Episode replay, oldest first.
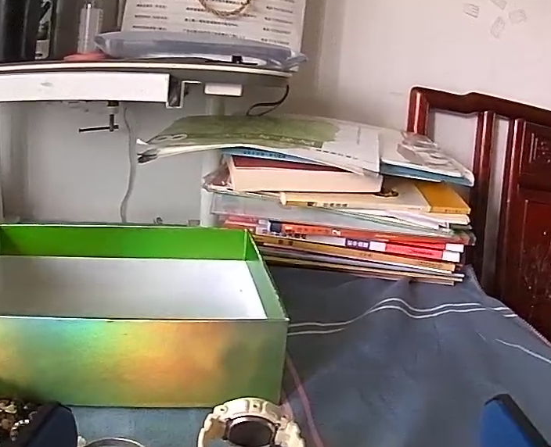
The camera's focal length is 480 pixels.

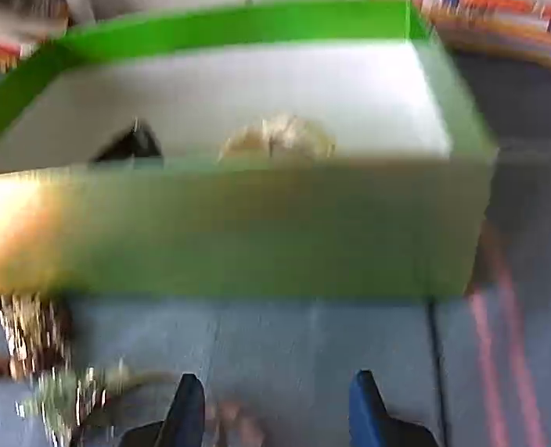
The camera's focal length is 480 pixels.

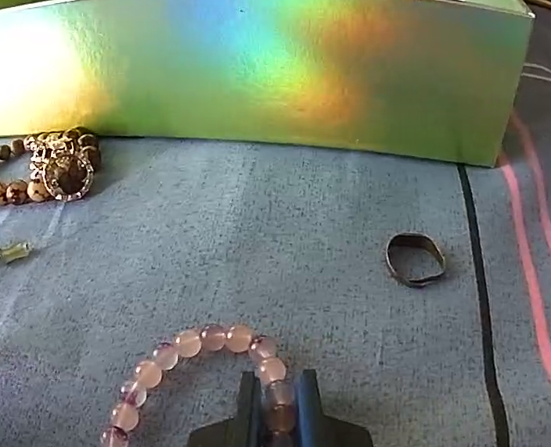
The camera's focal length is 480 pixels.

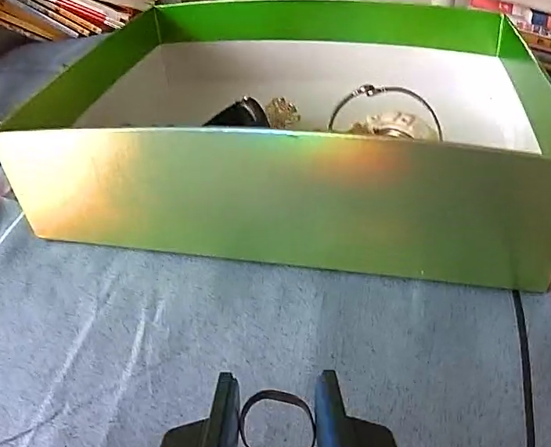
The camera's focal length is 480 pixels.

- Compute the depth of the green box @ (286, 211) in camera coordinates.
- By my estimate, the green box @ (286, 211) is 203 millimetres from the camera.
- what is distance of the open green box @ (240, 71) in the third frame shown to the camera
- The depth of the open green box @ (240, 71) in the third frame shown is 186 millimetres.
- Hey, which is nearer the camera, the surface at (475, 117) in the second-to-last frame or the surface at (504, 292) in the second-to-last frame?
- Comparing the surface at (475, 117) in the second-to-last frame and the surface at (504, 292) in the second-to-last frame, the smaller distance from the camera belongs to the surface at (504, 292) in the second-to-last frame.
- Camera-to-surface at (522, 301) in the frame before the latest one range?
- The distance between the lens and the surface at (522, 301) in the frame before the latest one is 148 millimetres.
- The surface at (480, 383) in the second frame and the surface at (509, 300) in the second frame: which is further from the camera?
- Seen from the camera, of the surface at (480, 383) in the second frame and the surface at (509, 300) in the second frame the further one is the surface at (509, 300) in the second frame.
